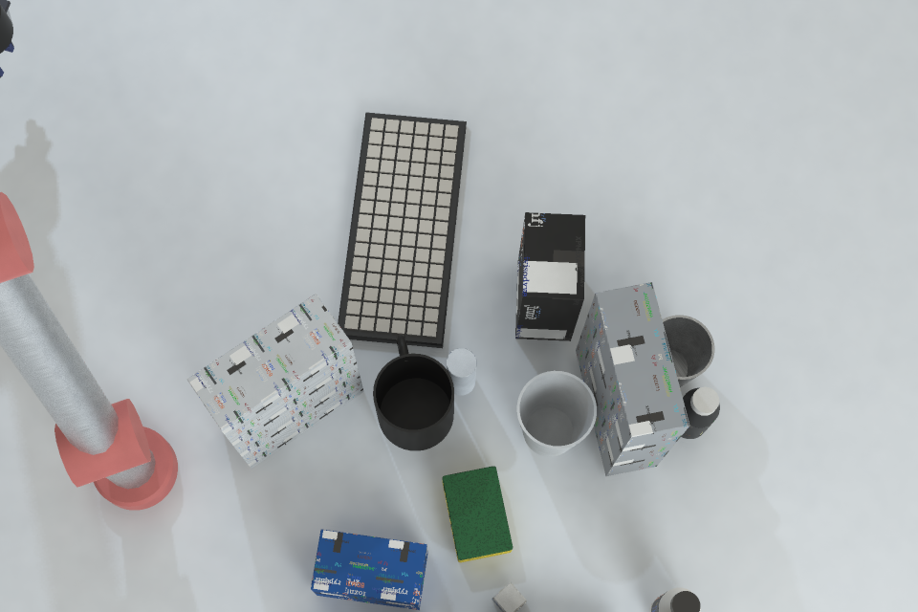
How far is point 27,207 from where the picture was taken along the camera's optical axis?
1.612m

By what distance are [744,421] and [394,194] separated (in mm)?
510

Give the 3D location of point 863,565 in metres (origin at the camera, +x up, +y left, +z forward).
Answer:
(-0.301, -0.468, 1.483)

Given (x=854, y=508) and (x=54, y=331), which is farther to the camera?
(x=854, y=508)

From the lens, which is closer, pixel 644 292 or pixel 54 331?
pixel 54 331

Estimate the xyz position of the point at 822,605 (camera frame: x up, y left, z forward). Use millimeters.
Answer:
(-344, -417, 1468)

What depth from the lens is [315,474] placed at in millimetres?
1510

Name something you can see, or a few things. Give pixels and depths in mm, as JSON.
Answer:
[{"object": "bottle", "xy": [700, 410], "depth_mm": 1430}, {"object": "box", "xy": [280, 381], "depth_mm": 1326}]

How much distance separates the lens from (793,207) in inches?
63.79

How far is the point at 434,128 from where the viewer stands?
163.1 cm

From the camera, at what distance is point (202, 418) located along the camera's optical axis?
153.0cm

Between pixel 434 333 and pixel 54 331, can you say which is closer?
pixel 54 331

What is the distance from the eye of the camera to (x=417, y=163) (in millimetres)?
1620

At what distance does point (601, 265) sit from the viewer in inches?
62.76

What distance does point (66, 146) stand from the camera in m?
1.638

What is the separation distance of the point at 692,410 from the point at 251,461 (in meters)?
0.509

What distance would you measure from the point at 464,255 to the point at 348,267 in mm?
145

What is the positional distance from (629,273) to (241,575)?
592 millimetres
